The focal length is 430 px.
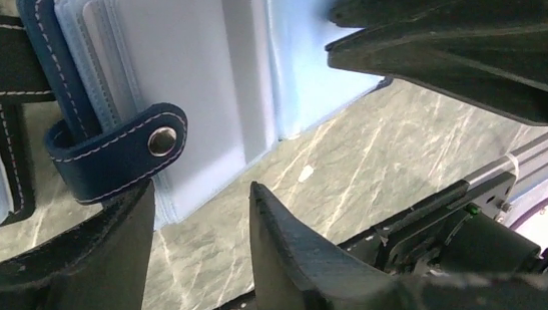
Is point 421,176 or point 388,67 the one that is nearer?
point 388,67

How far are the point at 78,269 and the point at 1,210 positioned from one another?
75 millimetres

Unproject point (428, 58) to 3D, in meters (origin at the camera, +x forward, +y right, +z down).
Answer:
(0.154, 0.052, -0.033)

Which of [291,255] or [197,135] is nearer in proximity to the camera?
[291,255]

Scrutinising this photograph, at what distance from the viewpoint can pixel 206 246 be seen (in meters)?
0.212

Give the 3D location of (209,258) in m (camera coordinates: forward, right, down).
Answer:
(0.218, -0.033, 0.052)

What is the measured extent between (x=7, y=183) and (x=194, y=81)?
67 millimetres

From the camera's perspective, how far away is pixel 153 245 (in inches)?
7.38

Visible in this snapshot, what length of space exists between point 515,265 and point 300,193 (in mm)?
216

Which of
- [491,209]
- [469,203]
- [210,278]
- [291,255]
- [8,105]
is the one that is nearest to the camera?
[291,255]

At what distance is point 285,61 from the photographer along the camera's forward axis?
16.7 centimetres

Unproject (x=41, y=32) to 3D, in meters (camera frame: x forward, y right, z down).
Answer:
(0.097, -0.056, -0.029)

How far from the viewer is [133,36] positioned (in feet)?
0.382

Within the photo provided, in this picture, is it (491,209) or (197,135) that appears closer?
(197,135)

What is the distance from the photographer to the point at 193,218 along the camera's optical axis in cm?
19.6

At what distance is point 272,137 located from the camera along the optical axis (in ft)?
0.597

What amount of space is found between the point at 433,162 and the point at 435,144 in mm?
16

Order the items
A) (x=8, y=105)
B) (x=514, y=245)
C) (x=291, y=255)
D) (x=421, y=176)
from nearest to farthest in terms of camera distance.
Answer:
(x=291, y=255) < (x=8, y=105) < (x=421, y=176) < (x=514, y=245)

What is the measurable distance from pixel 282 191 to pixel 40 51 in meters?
0.152

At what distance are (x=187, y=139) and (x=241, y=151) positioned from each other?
0.098 ft

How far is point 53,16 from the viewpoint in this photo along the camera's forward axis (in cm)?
9.8

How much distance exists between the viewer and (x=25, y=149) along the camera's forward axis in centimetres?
12.8

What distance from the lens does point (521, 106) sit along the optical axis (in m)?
0.159
